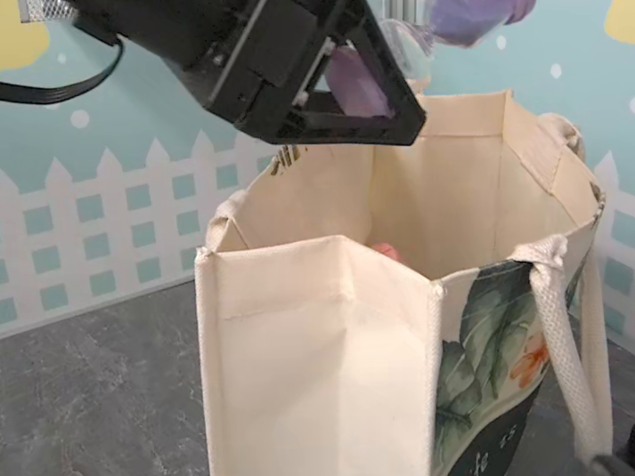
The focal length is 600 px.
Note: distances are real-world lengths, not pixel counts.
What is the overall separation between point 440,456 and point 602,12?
477mm

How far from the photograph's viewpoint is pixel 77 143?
2.271 feet

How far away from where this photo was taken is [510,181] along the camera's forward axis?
0.43 m

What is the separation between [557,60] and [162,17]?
552 mm

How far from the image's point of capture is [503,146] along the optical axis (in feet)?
1.43

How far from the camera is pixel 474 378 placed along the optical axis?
0.30 metres

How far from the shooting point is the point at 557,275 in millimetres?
263

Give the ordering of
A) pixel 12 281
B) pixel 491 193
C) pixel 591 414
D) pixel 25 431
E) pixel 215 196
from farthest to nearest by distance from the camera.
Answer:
pixel 215 196 → pixel 12 281 → pixel 25 431 → pixel 491 193 → pixel 591 414

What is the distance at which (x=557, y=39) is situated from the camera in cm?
63.8

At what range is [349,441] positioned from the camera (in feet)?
0.98

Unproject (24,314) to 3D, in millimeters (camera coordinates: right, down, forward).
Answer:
(-364, 85, 737)

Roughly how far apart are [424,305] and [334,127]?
0.243 ft

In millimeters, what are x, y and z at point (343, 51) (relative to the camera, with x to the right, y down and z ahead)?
(10, -73, 240)

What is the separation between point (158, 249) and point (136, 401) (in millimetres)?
265

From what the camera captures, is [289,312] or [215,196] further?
[215,196]

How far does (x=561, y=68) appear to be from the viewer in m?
0.64

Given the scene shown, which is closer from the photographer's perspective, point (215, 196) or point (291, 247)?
point (291, 247)

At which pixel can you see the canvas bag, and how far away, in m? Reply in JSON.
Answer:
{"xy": [308, 387], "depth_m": 0.293}
